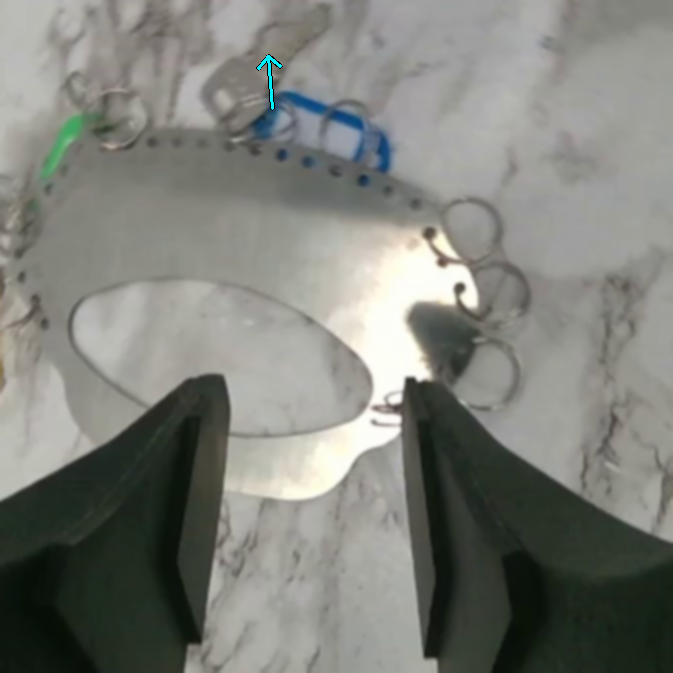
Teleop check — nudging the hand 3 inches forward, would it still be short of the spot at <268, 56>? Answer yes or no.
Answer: Yes
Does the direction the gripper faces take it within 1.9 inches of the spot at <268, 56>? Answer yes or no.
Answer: Yes
